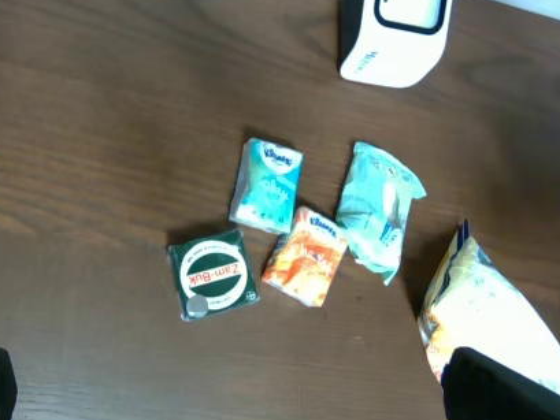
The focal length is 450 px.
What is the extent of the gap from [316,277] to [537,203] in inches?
11.68

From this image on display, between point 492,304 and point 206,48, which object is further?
point 206,48

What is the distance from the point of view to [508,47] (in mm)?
562

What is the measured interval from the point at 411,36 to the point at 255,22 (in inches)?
5.88

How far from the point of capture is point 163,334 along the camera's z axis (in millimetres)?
358

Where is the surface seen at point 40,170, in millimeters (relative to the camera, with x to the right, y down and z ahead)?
(-200, -33, 350)

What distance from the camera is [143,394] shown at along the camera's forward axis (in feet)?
1.128

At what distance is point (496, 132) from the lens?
1.729 ft

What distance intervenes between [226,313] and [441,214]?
9.73 inches

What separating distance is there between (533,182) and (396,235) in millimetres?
225

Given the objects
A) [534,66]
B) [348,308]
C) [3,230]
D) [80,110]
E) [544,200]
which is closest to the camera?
[3,230]

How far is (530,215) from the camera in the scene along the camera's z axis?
1.701ft

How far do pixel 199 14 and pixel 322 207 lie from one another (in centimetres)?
22.3

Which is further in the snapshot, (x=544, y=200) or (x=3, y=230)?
(x=544, y=200)

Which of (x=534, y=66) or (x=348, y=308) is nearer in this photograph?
(x=348, y=308)

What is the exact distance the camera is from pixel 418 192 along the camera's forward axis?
0.442 meters

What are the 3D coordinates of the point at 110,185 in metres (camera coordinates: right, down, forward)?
(-0.146, -0.021, 0.367)

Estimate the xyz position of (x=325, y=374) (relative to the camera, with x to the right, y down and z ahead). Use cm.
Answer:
(3.9, 14.6, 40.0)

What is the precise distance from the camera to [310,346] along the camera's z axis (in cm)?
40.1

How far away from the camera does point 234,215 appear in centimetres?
37.6

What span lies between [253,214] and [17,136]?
0.209 meters

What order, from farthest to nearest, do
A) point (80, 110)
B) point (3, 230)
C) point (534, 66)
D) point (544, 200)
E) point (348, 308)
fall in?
1. point (534, 66)
2. point (544, 200)
3. point (348, 308)
4. point (80, 110)
5. point (3, 230)

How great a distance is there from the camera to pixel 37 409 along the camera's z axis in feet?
1.034
